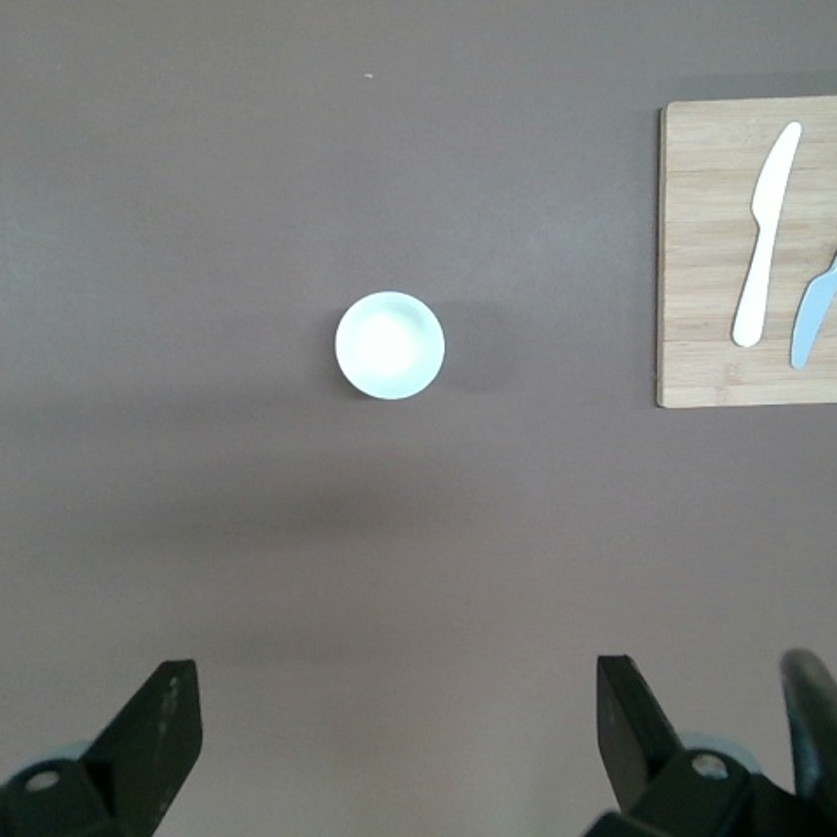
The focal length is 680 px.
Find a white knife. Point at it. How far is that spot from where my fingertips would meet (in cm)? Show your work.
Where the fingertips would meet: pixel (397, 666), depth ≈ 16.4 cm
White knife: pixel (776, 170), depth ≈ 52.0 cm
Ahead = object depth − fingertip depth = 52.0 − 16.4 = 35.6 cm
Right of the fingertips ≈ 27.1 cm
Down from the fingertips ≈ -25.5 cm
Distance = √(ahead² + right² + down²) = √(35.6² + 27.1² + (-25.5)²) = 51.5 cm
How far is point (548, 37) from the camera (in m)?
0.52
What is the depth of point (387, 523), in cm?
58.2
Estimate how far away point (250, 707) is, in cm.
60.9
